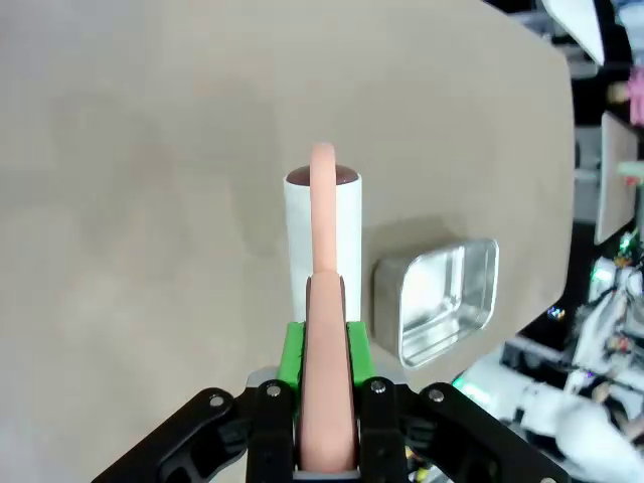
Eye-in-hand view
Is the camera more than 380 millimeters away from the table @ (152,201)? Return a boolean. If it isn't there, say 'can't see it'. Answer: false
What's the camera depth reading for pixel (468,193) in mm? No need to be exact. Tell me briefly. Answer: Pixel (468,193) lies at roughly 470 millimeters from the camera.
